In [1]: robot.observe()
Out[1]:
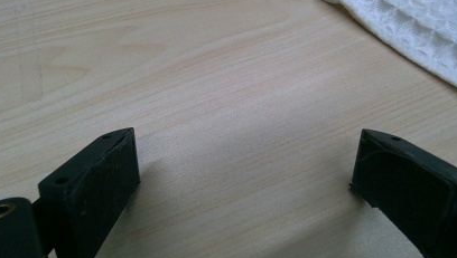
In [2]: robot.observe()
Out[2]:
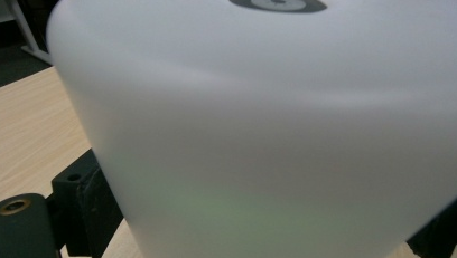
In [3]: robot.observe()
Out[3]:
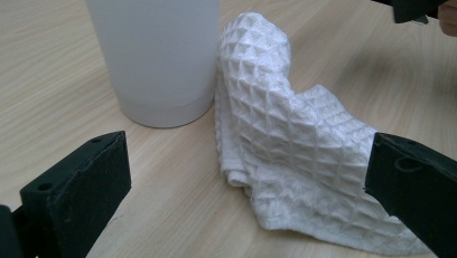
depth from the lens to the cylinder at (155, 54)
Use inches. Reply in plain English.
It's about 5.7 inches away.
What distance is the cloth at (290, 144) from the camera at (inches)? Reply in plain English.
Maybe 4.4 inches.
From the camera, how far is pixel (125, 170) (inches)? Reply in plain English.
3.1 inches, roughly.
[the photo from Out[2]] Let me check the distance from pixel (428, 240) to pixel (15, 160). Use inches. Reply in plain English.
Estimated: 13.1 inches.
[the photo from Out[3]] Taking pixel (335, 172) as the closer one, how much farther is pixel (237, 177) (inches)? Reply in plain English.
About 1.7 inches.
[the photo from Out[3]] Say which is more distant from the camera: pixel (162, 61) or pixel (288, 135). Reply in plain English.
I'd go with pixel (162, 61).
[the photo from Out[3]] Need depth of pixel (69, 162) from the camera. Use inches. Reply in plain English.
2.6 inches from the camera.
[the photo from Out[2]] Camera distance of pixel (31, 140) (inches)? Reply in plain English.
About 10.7 inches from the camera.
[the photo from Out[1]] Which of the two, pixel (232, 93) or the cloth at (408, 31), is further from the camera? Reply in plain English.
The cloth at (408, 31) is the farther one.
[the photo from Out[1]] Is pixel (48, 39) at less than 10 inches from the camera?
Yes
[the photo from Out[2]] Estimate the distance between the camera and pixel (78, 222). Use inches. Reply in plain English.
Estimated at 2.7 inches.
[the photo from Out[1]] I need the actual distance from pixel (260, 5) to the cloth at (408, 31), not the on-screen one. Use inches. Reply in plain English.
Straight line: 3.4 inches.
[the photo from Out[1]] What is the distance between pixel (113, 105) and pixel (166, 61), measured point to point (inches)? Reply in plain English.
I get 1.4 inches.
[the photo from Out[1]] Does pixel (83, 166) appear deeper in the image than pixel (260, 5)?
No
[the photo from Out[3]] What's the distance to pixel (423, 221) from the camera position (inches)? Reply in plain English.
Maybe 2.5 inches.
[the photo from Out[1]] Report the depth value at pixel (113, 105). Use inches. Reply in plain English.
Its depth is about 4.4 inches.
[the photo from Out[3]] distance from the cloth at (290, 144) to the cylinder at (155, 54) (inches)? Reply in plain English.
Estimated: 3.7 inches.
